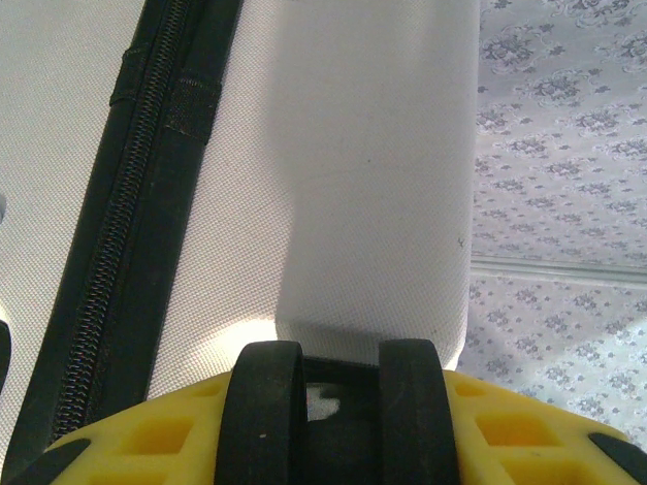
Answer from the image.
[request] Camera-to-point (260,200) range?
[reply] 12.8 cm
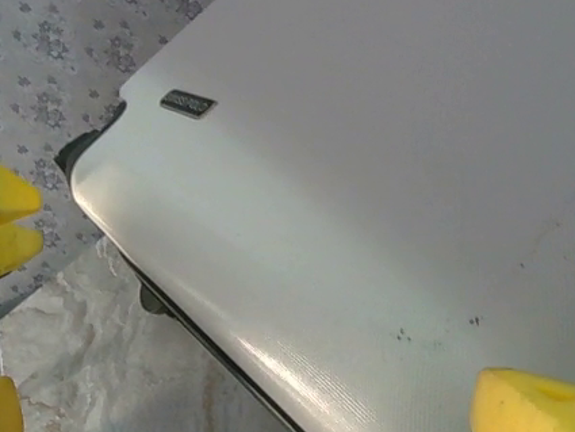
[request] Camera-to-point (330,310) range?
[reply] 18.1 cm
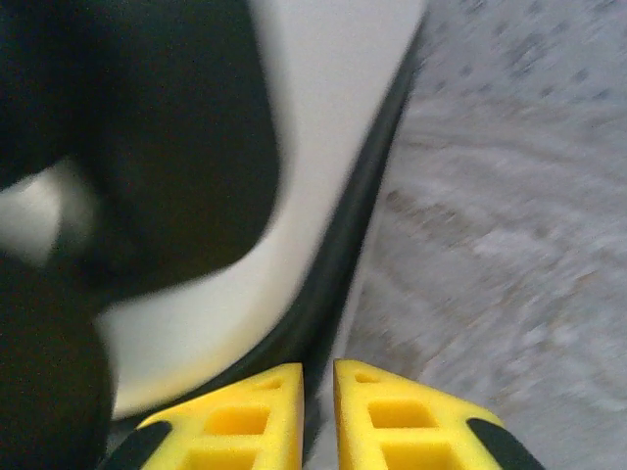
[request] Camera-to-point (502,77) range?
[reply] 43.2 cm
